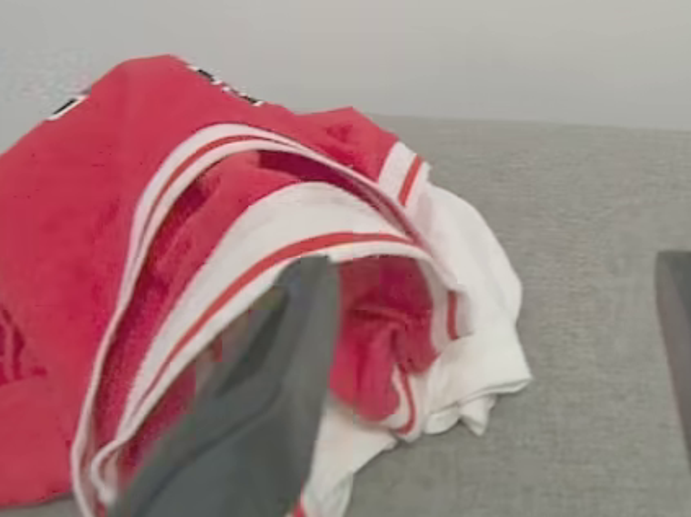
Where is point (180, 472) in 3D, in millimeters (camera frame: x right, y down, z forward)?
(-15, 20, 80)

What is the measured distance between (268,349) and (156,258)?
0.15 meters

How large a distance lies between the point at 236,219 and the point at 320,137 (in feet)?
0.35

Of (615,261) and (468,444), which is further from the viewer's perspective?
(615,261)

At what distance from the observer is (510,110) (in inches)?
24.43

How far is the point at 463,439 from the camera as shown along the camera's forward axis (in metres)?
0.26

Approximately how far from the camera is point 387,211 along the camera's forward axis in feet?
0.84

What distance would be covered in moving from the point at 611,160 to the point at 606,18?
0.715ft

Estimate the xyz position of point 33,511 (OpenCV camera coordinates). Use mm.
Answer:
(-91, 75, 264)

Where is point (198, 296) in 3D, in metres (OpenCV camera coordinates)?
(-0.034, 0.009, 0.204)

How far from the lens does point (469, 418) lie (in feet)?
0.83

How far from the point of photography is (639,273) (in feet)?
1.00

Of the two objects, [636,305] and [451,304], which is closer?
[451,304]

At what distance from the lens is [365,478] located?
249mm

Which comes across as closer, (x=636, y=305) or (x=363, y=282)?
(x=363, y=282)

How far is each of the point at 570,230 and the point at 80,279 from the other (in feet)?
0.63

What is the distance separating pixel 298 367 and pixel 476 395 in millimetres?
169

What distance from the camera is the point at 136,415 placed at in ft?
0.68

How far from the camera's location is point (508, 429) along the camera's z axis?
25.5 cm

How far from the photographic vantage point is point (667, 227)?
0.33 metres

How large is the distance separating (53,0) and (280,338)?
65.0 cm
